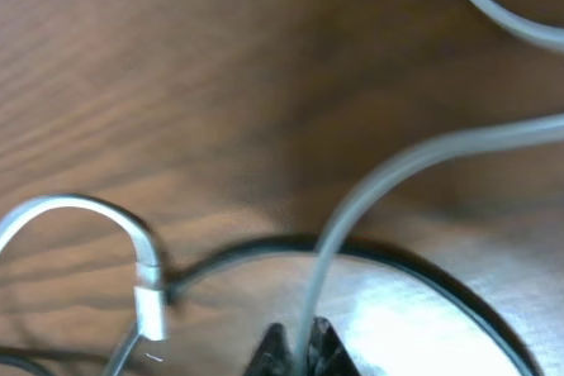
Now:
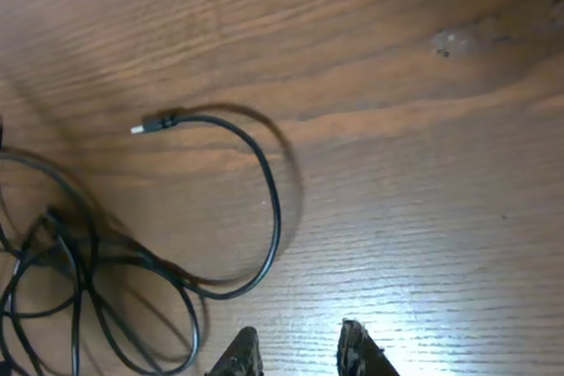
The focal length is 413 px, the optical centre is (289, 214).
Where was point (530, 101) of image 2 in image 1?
out of view
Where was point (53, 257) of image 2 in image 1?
out of view
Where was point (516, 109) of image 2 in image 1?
out of view
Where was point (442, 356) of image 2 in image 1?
out of view
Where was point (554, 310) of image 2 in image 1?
out of view
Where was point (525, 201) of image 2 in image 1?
out of view
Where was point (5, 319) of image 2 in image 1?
out of view
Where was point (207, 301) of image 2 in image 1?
out of view
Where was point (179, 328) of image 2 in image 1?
out of view
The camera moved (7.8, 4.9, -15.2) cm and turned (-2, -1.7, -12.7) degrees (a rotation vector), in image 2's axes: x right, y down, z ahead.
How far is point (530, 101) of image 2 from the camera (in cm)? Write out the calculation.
Same point in image 1: out of view, so can't triangulate
Depth by eye ≈ 20.9 cm
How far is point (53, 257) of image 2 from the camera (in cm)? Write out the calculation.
Same point in image 1: out of view, so can't triangulate
Depth by eye ≈ 34.8 cm
